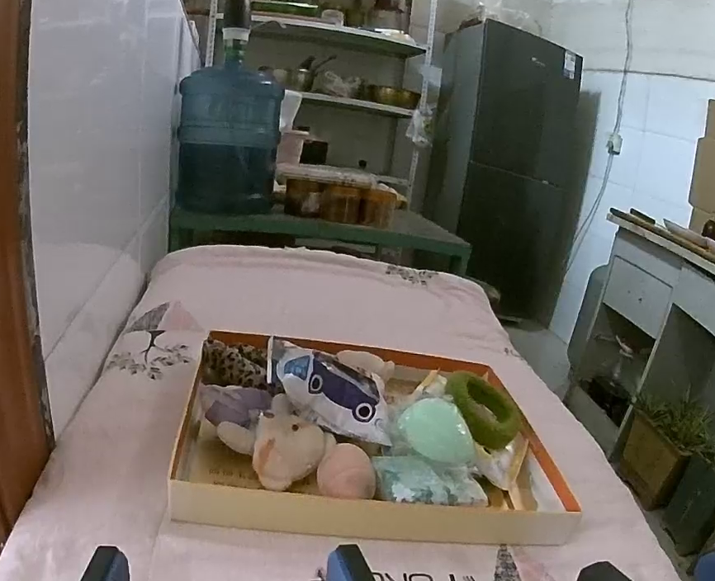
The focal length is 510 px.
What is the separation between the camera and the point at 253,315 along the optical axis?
63.0cm

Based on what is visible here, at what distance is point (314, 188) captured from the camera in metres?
1.34

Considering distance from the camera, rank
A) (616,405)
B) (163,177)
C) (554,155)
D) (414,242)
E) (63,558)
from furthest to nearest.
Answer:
(554,155), (616,405), (414,242), (163,177), (63,558)

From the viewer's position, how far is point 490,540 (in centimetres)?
32.2

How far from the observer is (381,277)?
2.804 ft

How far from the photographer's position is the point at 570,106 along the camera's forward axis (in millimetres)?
2279

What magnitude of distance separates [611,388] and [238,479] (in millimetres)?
1677

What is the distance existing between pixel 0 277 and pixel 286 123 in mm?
1530

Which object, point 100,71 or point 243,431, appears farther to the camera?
point 100,71

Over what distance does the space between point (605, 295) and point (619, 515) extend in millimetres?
1434

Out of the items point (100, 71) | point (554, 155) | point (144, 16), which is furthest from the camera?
point (554, 155)

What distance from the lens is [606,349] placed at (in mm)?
1691

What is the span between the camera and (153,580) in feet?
0.76

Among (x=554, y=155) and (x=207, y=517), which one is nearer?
(x=207, y=517)

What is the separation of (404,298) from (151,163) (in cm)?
49.1

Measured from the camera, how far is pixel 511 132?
90.44 inches

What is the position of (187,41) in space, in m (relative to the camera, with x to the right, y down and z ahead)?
(-0.448, -0.791, 1.368)

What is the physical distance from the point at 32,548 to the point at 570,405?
1.85 metres

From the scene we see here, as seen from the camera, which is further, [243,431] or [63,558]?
[243,431]

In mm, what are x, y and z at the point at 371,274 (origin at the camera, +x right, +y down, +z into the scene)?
(23, -27, 854)

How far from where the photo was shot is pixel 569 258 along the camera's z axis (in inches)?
102.62

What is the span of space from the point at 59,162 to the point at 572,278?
2.64 metres

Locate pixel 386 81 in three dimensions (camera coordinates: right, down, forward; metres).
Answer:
(0.205, -1.108, 2.526)
